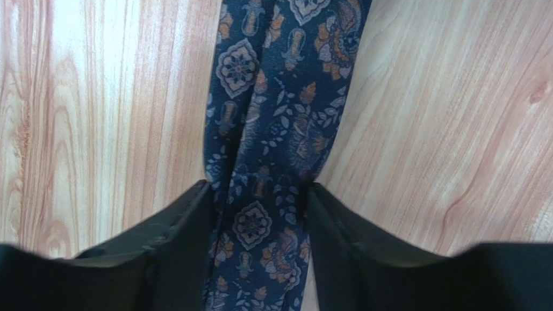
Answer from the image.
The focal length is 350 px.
depth at the spot at column 13, row 119: 138 millimetres
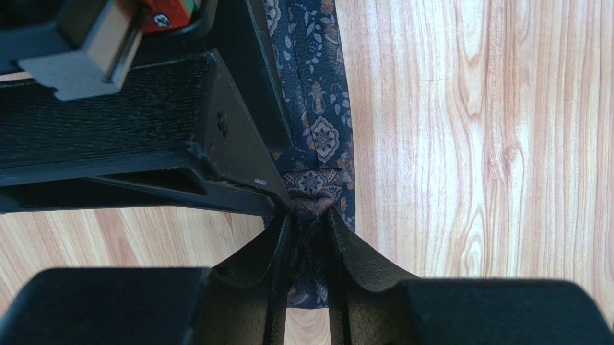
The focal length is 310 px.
depth at the spot at column 142, row 239: 170 millimetres
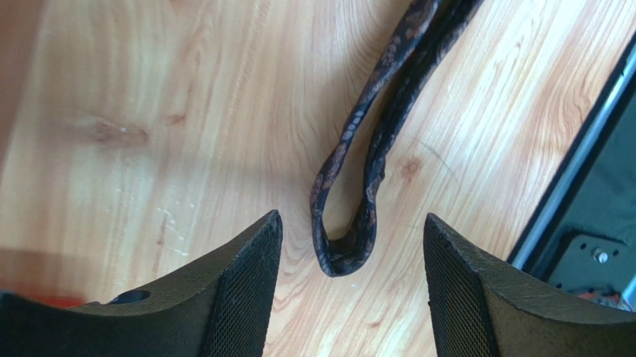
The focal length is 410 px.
depth at the spot at column 417, row 128: 250 millimetres
